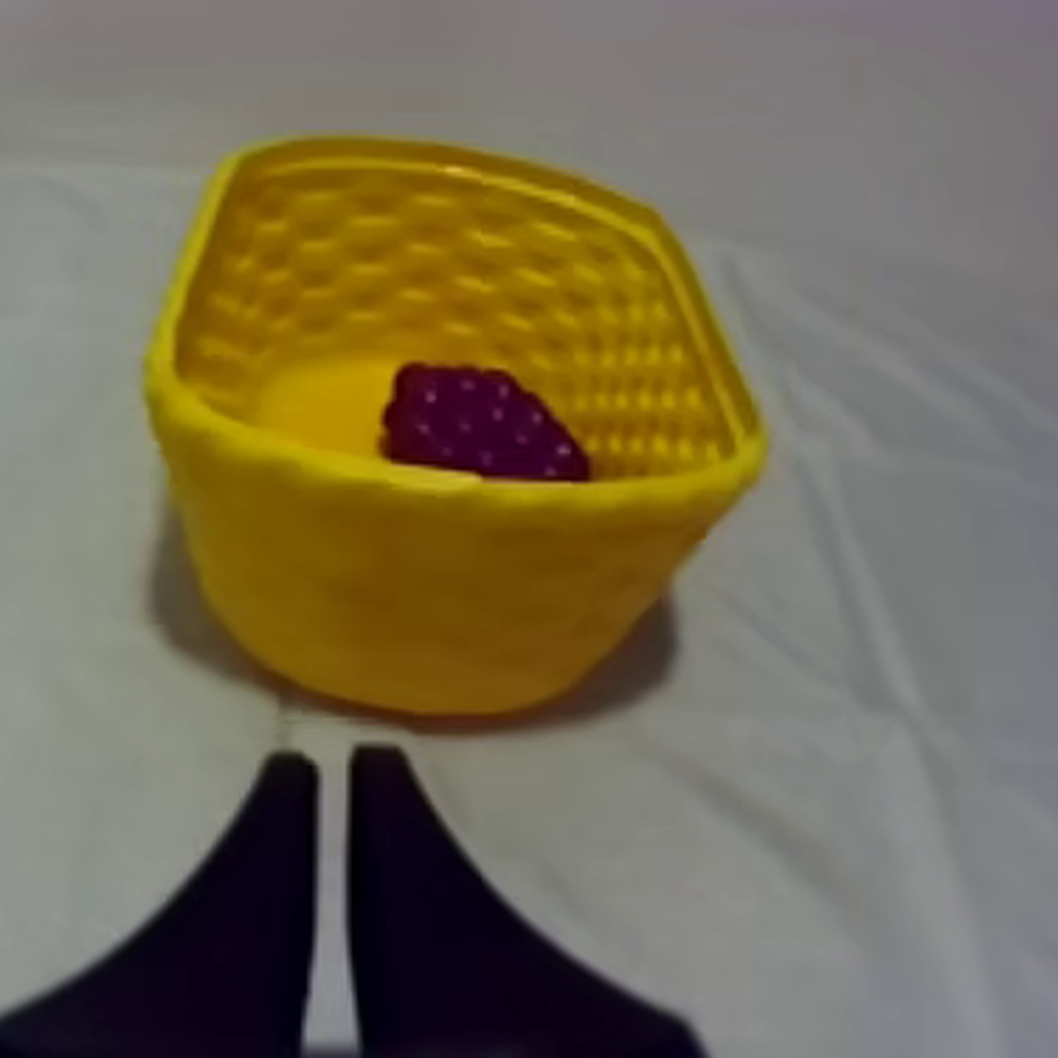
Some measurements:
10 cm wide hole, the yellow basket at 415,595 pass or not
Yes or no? no
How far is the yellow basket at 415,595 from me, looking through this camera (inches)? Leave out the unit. 12
